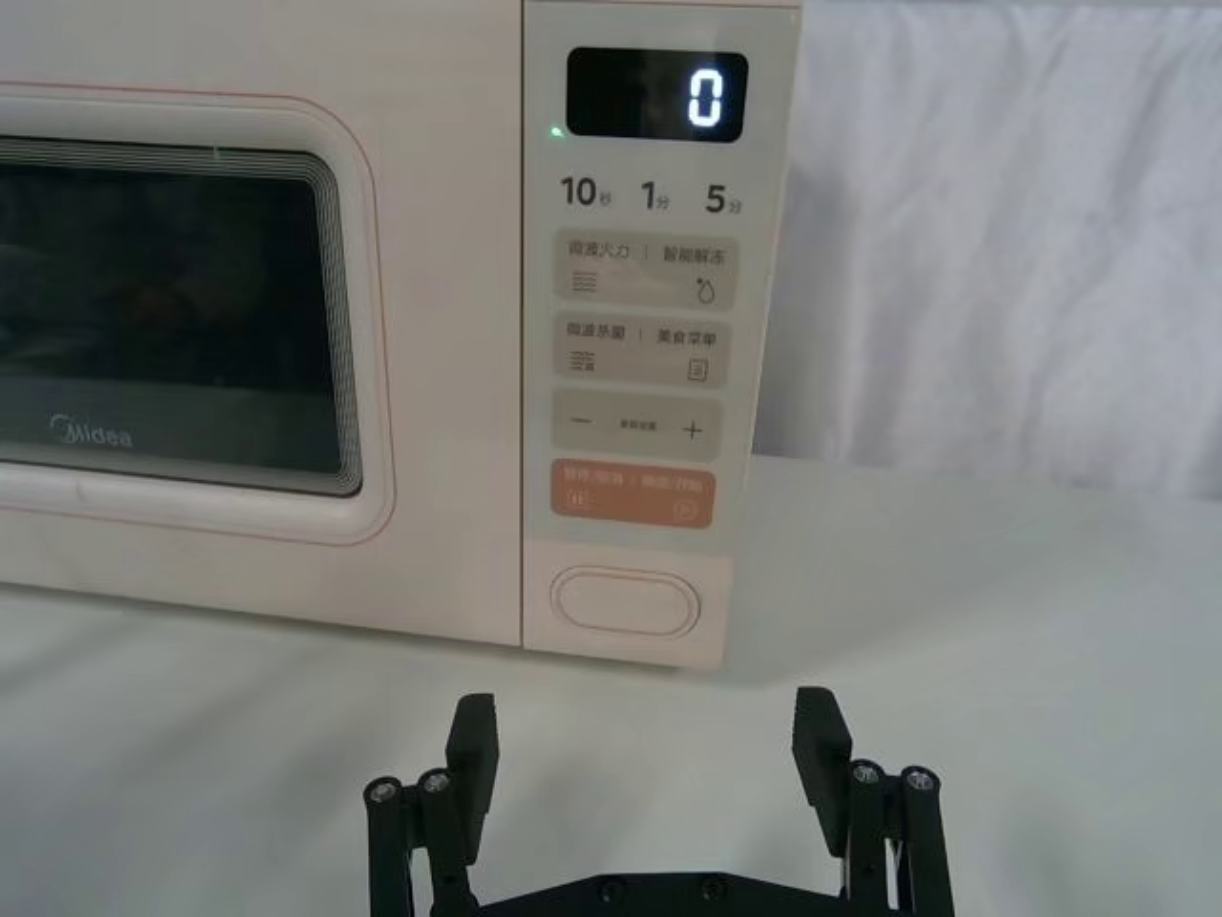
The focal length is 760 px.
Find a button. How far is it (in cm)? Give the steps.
Location: (625, 602)
Edge pixels: (550, 594), (698, 608)
Span in pixels = √((698 − 550)² + (608 − 594)²) = 149 px
Physical span ≈ 5.7 cm
Distance from the camera = focal length × physical span / span in pixels = 760 × 5.7 / 149 = 29.1 cm
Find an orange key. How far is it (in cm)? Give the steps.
Location: (631, 493)
Edge pixels: (551, 484), (712, 501)
Span in pixels = √((712 − 551)² + (501 − 484)²) = 162 px
Physical span ≈ 5.8 cm
Distance from the camera = focal length × physical span / span in pixels = 760 × 5.8 / 162 = 27.2 cm
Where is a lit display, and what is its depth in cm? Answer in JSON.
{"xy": [653, 92], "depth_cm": 22.0}
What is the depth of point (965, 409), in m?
0.59
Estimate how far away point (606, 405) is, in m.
0.26
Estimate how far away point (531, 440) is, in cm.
26.8
